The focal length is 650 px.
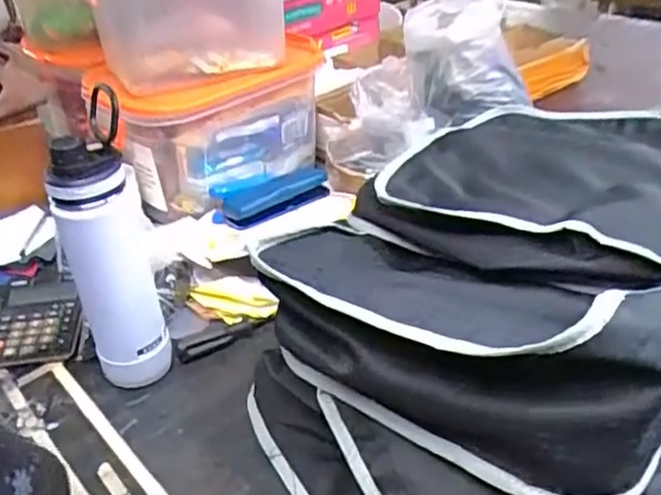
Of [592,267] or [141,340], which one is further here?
[141,340]

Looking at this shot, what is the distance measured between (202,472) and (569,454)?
1.081 ft

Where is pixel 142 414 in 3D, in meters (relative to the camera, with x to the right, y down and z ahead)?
(-0.192, 0.171, 0.659)

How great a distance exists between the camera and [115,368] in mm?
700

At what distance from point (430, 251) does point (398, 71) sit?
479mm

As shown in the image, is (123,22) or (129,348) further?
(123,22)

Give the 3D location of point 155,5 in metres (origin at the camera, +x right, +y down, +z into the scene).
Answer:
(-0.219, -0.305, 0.807)

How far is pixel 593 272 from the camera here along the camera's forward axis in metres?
0.516

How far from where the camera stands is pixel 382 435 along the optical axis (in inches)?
19.26

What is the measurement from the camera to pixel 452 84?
0.944m

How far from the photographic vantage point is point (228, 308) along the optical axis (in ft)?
2.528

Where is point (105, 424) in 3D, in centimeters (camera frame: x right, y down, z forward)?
(-22.6, 17.8, 64.5)

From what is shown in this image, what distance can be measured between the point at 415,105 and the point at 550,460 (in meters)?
0.673

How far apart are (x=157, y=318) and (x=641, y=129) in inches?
23.99

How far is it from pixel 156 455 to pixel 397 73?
0.654 meters

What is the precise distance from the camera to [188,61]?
38.74 inches

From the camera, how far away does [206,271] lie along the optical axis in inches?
31.66

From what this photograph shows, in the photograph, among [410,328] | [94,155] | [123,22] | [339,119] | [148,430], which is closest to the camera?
[410,328]

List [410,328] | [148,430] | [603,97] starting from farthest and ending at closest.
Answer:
[603,97] > [148,430] > [410,328]

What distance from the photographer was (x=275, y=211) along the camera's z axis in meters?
0.889

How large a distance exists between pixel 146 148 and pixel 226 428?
1.440 ft

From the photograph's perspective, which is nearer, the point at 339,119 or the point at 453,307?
the point at 453,307

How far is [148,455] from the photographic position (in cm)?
61.5
